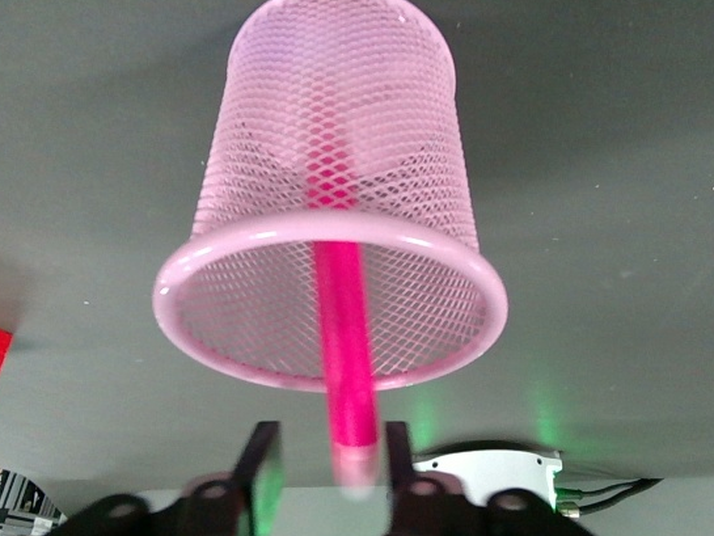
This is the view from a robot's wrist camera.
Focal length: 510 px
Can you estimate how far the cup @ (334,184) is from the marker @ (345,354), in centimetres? About 4.4 cm.
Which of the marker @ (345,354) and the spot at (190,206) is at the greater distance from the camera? The spot at (190,206).
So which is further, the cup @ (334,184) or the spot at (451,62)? The spot at (451,62).
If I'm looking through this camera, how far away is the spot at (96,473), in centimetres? About 74.1 cm.
